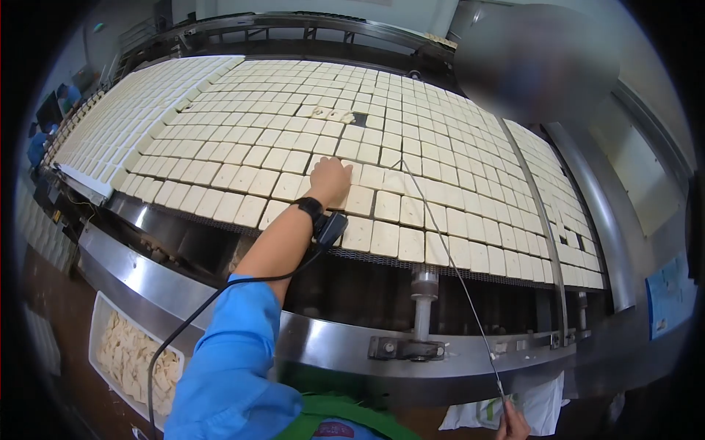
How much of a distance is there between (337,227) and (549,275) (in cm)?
67.4

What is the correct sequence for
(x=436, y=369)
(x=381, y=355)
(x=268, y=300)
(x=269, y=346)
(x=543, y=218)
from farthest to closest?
(x=543, y=218)
(x=436, y=369)
(x=381, y=355)
(x=268, y=300)
(x=269, y=346)

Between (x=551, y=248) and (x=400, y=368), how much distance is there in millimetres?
615

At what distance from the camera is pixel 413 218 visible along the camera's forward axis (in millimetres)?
522

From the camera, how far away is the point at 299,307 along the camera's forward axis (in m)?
1.393

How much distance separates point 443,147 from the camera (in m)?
0.699

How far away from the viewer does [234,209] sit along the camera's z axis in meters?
0.467

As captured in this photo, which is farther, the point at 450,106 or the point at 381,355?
the point at 450,106

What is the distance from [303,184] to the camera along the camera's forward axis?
525 mm

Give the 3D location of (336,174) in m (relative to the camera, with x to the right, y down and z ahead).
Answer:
(-0.048, -0.109, 0.453)

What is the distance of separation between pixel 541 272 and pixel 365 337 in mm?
559

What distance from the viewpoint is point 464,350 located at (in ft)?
1.802

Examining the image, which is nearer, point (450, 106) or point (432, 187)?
point (432, 187)

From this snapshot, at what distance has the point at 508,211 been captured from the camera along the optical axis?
1.990ft

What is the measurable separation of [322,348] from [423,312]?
10.71 inches

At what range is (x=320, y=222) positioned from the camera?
377 millimetres

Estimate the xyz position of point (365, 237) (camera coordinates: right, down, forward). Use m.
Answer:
(0.011, 0.020, 0.480)

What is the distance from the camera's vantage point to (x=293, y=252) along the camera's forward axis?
0.321 metres

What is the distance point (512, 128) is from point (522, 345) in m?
1.123

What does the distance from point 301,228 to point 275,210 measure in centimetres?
17.0

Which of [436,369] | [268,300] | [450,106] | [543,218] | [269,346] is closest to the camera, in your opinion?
[269,346]

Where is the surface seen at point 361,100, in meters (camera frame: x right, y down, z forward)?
(0.006, -0.495, 0.780)

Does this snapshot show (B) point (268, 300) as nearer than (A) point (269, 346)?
No
